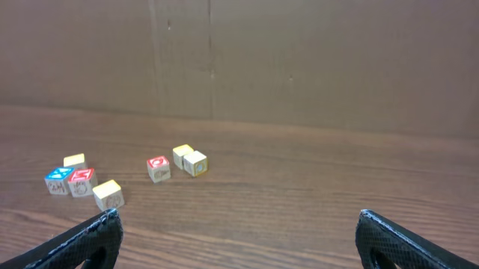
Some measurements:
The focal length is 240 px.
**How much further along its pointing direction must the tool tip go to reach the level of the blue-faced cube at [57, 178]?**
0.228 meters

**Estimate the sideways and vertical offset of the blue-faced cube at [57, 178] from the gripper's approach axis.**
left by 0.273 meters, then down by 0.142 meters

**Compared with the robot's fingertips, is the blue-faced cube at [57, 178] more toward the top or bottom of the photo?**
top

